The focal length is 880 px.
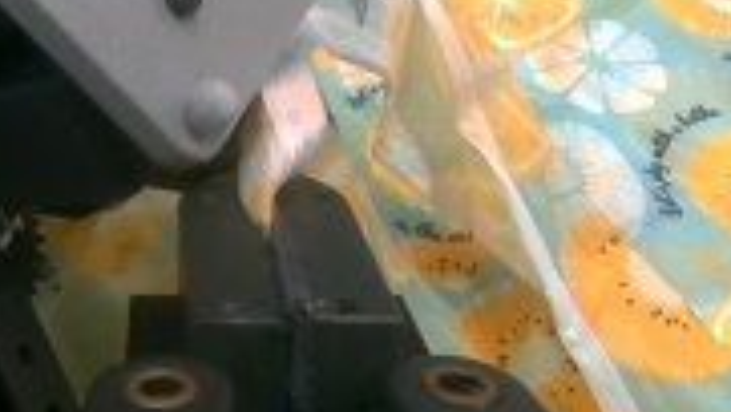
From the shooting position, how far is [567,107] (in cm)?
29.5

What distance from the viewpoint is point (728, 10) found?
0.322 metres

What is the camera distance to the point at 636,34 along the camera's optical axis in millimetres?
314

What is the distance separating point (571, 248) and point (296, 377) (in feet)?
0.599

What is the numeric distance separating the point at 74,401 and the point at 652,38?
24.1cm

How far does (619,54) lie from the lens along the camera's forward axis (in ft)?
1.014

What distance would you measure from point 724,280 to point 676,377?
4.1cm

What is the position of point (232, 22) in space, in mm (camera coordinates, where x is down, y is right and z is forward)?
(-22, -16, 105)

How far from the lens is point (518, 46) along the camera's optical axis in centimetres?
30.9

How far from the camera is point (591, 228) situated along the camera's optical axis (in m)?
0.261

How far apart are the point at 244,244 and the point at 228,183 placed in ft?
0.055

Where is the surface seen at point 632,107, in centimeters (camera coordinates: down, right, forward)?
(-3.1, 8.0, 29.7)

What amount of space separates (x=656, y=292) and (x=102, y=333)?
0.477 ft

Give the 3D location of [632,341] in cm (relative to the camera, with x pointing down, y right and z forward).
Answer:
(3.3, 6.4, 23.6)

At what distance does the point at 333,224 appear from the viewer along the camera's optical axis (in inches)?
3.82

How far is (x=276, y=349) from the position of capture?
0.080 m

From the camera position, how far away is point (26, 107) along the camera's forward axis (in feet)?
0.345

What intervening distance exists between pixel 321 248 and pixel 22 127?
0.045m
